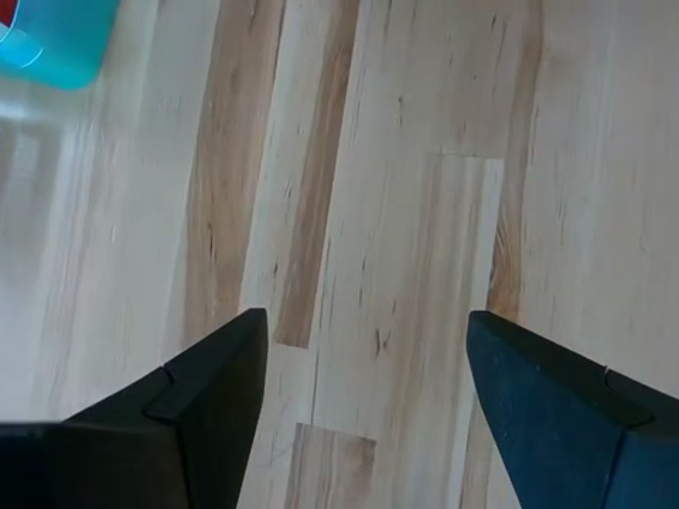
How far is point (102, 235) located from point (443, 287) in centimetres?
20.8 centimeters
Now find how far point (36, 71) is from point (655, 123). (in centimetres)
33.4 centimeters
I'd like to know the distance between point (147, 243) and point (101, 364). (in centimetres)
7.9 centimeters
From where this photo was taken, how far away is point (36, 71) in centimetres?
26.0 centimeters
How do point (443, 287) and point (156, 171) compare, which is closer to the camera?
point (443, 287)
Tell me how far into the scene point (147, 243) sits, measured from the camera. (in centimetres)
27.4 centimeters
